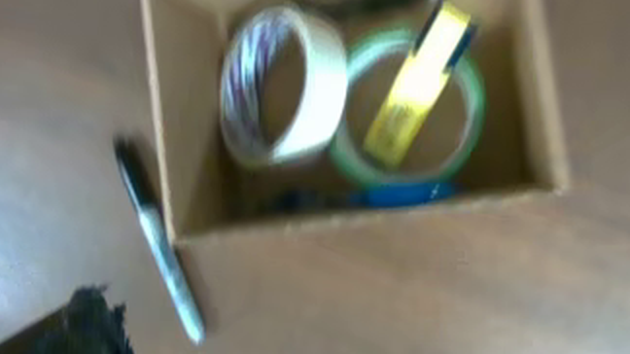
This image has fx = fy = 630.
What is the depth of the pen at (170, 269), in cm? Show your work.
Real size ≈ 13.9 cm
Endpoints: (119, 138), (199, 343)
Apparent size = √((199 - 119)² + (343 - 138)²) = 220 px
Depth = focal length × real size / apparent size = 630 × 13.9 / 220 = 39.8 cm
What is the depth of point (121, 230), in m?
0.405
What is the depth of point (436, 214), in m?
0.393
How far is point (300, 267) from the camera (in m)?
0.397
